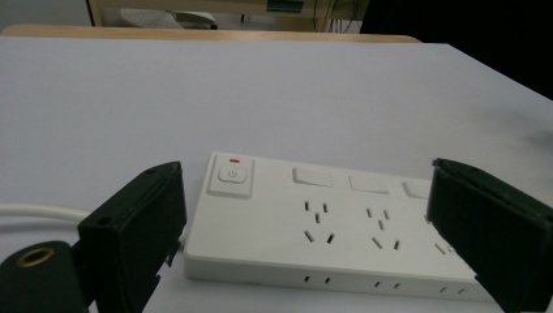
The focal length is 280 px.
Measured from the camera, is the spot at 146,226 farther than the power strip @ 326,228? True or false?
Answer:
False
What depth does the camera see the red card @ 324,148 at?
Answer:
This photo doesn't show any red card.
